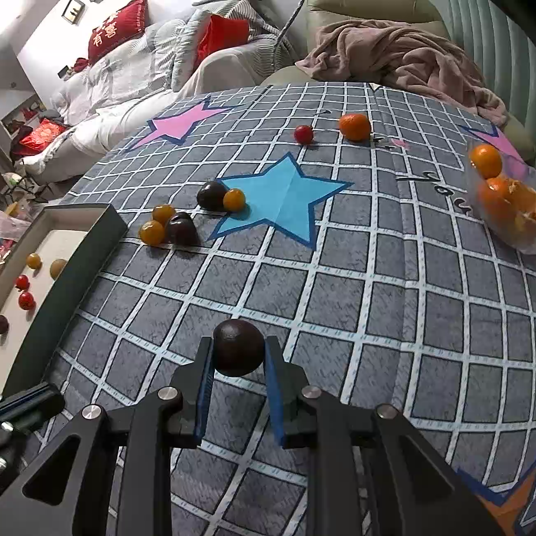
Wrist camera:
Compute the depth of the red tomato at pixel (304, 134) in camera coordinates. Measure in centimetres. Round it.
24
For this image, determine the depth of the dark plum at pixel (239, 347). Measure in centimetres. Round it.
11
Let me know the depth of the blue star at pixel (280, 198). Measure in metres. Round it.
0.21
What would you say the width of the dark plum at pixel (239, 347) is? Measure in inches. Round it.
1
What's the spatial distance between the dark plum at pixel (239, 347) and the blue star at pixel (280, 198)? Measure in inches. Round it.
6
